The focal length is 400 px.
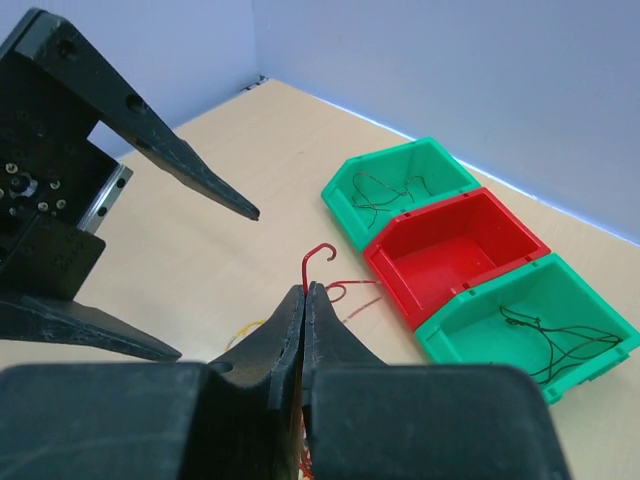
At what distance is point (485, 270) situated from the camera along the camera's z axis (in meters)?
0.518

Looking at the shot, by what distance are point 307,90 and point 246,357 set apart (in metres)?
0.810

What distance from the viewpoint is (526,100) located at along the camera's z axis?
1.814 ft

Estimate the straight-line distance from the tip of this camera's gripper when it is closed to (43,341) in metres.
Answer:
0.123

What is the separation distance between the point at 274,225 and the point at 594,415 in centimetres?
43.4

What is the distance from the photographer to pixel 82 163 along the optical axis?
0.206 metres

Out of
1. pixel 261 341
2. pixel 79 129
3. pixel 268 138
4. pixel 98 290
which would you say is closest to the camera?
pixel 261 341

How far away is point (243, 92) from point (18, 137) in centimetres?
70.7

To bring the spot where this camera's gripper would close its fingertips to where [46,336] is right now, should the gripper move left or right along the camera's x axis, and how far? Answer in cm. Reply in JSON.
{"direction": "left", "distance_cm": 11.6}

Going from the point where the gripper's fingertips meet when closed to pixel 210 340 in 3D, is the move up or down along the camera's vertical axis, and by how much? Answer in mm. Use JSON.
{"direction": "down", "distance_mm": 91}

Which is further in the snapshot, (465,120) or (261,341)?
(465,120)

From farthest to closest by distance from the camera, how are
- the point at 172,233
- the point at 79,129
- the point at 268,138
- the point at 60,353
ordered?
1. the point at 268,138
2. the point at 172,233
3. the point at 60,353
4. the point at 79,129

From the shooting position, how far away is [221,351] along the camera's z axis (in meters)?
0.437

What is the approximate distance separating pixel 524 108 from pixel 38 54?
0.584m

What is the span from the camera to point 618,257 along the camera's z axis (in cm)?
54.4

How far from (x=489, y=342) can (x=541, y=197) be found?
296 mm

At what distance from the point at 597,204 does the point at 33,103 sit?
26.18 inches

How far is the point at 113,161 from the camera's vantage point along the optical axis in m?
0.229

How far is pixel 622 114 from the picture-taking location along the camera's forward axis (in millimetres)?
489

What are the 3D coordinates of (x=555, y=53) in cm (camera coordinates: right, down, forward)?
(29.7, -24.1, 49.6)

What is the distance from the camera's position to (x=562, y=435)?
1.280 feet

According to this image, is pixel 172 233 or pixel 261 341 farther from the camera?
pixel 172 233

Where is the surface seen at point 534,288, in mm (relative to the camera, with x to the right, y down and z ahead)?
(250, 53, 460)

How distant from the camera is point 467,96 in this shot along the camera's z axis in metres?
0.605

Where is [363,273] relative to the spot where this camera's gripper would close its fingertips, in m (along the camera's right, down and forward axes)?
(0.059, 0.020, 0.364)

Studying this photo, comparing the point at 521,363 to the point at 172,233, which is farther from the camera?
the point at 172,233

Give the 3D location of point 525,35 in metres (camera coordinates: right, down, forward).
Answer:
(0.263, -0.268, 0.505)
